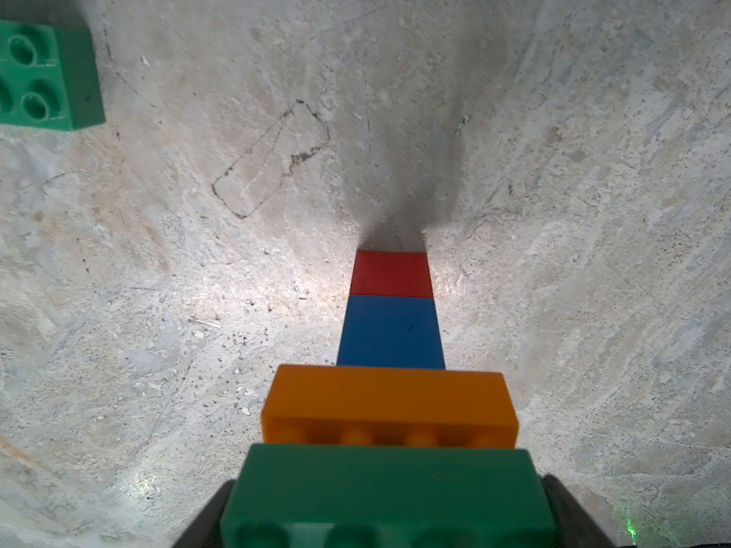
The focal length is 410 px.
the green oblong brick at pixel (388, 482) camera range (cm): 8.3
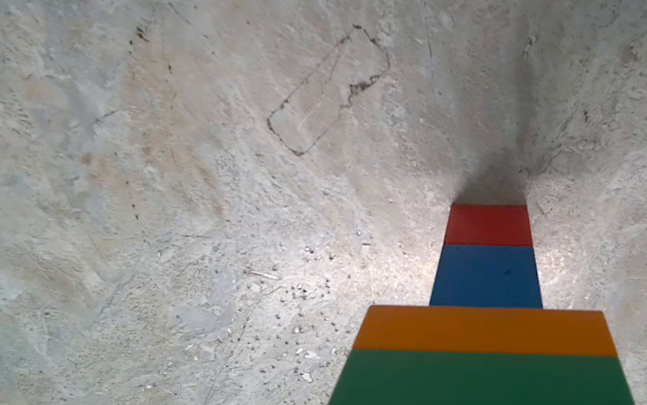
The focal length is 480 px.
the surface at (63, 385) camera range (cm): 29.0
